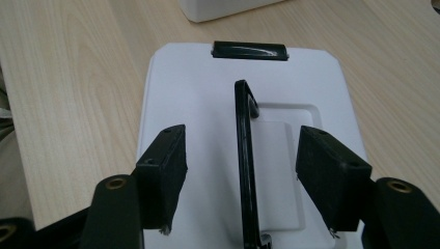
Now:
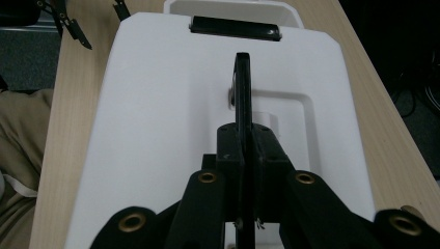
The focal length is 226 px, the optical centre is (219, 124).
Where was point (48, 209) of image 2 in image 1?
[18, 75]
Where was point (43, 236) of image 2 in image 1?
[22, 102]
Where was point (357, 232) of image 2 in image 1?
on the gripper
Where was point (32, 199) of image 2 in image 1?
[8, 121]
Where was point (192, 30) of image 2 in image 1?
moved
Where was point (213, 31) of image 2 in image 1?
moved
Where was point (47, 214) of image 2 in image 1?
[19, 80]
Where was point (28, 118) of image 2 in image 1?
out of view
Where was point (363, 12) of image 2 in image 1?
out of view
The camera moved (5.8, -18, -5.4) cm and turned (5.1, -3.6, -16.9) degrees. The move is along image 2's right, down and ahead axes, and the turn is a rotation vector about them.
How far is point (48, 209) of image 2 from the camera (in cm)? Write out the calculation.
Match in image 1: (18, 75)
Lens distortion: small
With the camera's turn undone = (18, 75) rotated by (-5.1, 3.6, 16.9) degrees = (64, 47)
Shift in y = 47 - 209 = -162 px
Pixels from centre = 47 - 124 = -77 px
Depth = (focal length × move down - pixels from centre × move ahead) / shift = (226 × (-18) - (-77) × (-5.4)) / (-162) = (-4068 - 415.8) / (-162) = -4483.8 / (-162) = 27.7 cm
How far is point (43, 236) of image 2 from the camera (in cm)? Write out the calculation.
Match in image 1: (22, 102)
Lens distortion: small
With the camera's turn undone = (22, 102) rotated by (-5.1, 3.6, 16.9) degrees = (59, 72)
Shift in y = 72 - 236 = -164 px
Pixels from centre = 72 - 124 = -52 px
Depth = (focal length × move down - pixels from centre × move ahead) / shift = (226 × (-18) - (-52) × (-5.4)) / (-164) = (-4068 - 280.8) / (-164) = -4348.8 / (-164) = 26.5 cm
